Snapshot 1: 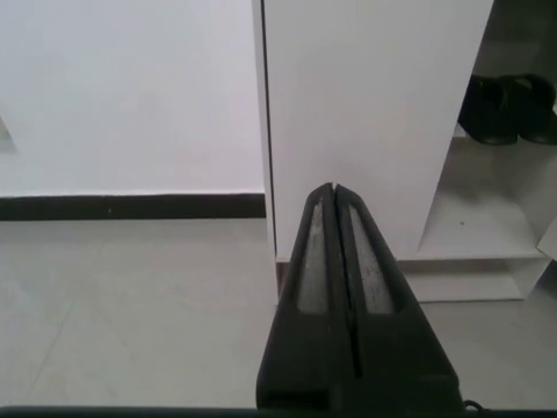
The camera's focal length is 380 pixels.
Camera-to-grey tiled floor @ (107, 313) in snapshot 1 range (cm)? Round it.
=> 67
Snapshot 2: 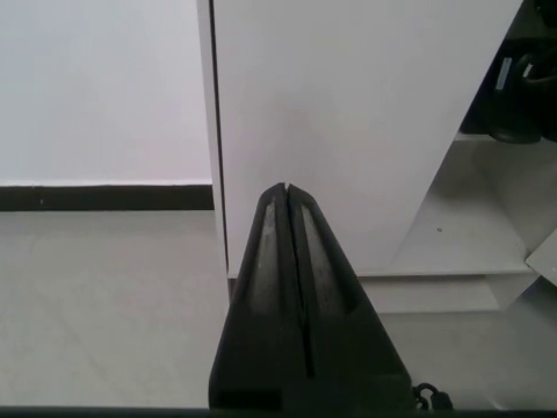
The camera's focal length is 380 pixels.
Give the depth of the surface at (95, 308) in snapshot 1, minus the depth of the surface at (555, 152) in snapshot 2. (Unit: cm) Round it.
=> 17
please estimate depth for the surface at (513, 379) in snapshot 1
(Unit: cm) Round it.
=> 57
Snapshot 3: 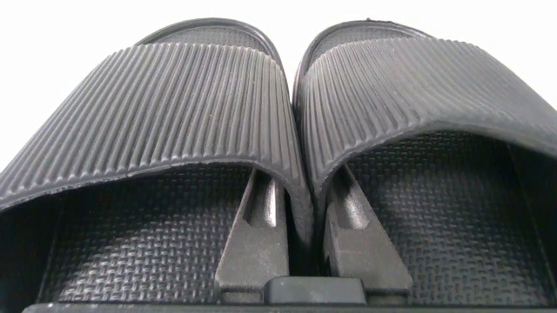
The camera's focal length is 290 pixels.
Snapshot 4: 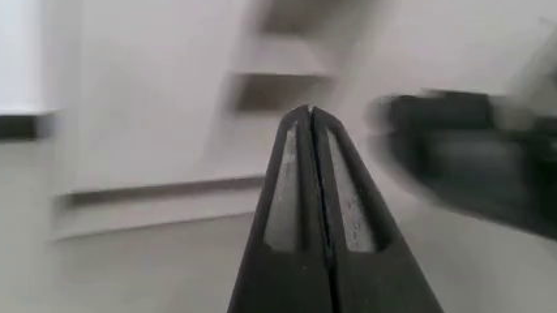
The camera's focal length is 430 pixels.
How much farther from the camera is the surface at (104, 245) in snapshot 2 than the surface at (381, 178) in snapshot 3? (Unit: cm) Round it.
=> 55
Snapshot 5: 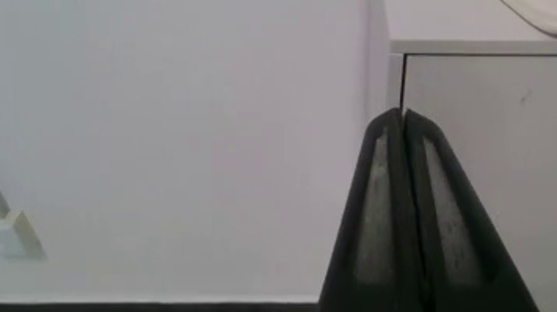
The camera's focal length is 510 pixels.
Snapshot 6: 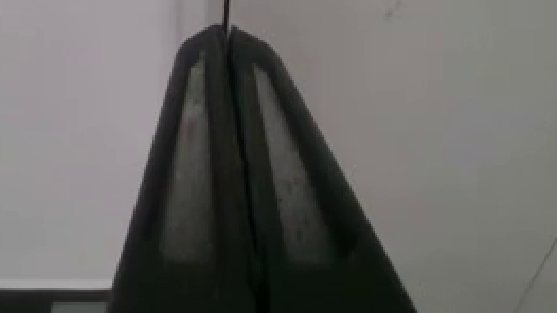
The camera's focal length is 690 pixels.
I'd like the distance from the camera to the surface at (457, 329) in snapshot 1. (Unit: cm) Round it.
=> 64
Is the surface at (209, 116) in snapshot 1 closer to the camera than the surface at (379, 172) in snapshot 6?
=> No.
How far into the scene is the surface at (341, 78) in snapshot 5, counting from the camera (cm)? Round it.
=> 59
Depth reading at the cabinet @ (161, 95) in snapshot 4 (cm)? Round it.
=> 57
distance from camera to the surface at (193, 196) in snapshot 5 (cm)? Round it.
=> 73
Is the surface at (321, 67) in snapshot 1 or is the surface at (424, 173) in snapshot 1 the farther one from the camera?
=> surface at (424, 173) in snapshot 1
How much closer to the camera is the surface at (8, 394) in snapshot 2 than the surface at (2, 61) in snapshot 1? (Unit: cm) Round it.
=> 14
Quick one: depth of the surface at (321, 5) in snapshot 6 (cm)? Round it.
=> 31
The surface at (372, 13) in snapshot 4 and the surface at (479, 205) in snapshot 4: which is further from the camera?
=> surface at (372, 13) in snapshot 4
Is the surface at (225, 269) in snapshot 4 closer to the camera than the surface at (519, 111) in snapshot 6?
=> No.
